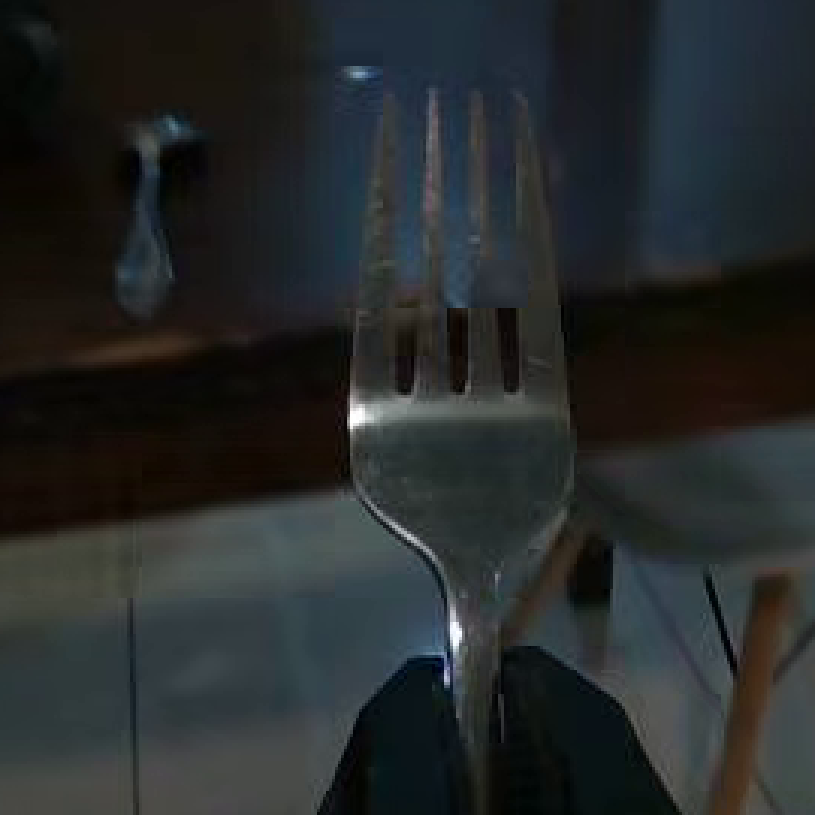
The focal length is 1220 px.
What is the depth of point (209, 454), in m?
0.38
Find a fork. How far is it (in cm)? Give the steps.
Pixel: (466, 472)
Opposite edges: (378, 517), (567, 507)
Size in the image = sqrt((567 - 378)^2 + (517 - 507)^2) = 189 px
Real size ≈ 1.8 cm
Distance = focal length * real size / size in the image = 1220 * 1.8 / 189 = 11.6 cm
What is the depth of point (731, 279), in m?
0.37
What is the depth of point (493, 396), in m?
0.12
